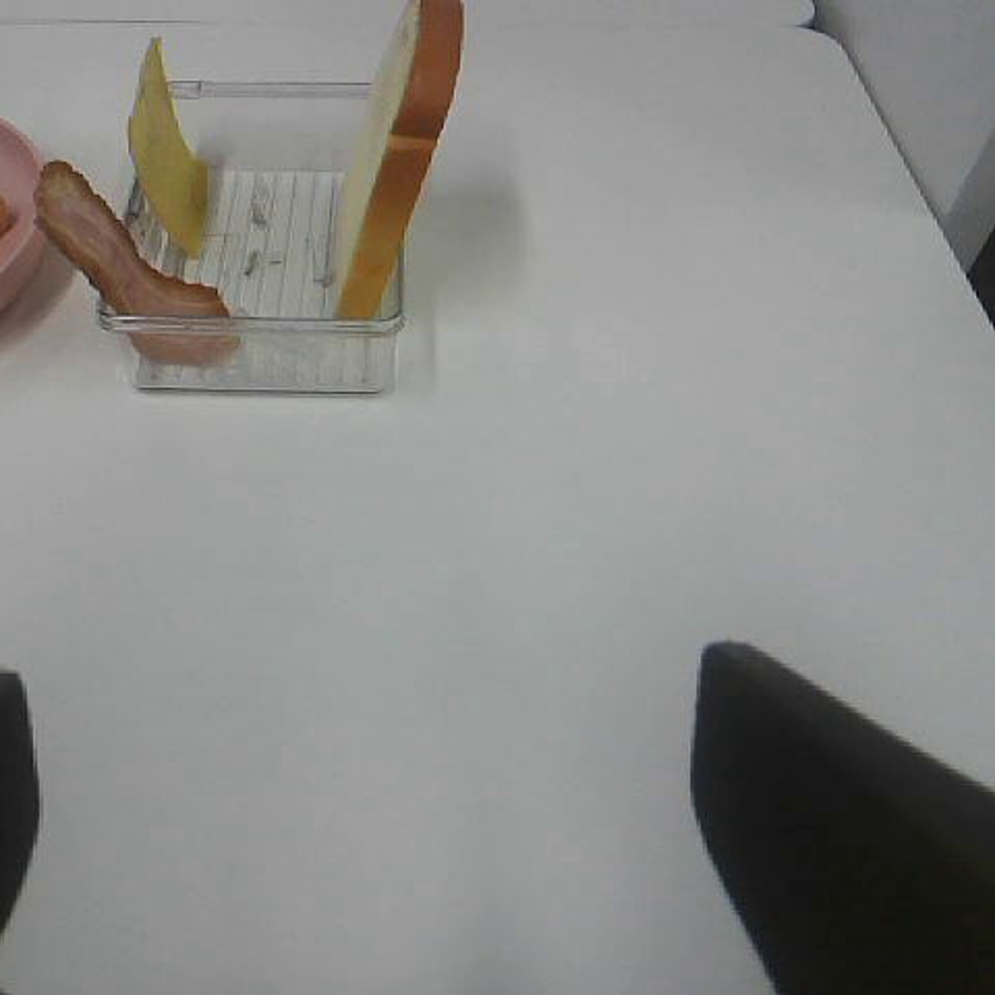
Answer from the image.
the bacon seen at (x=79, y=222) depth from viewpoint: 17.0 in
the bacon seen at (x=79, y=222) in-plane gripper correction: Left by 4.1 in and up by 0.4 in
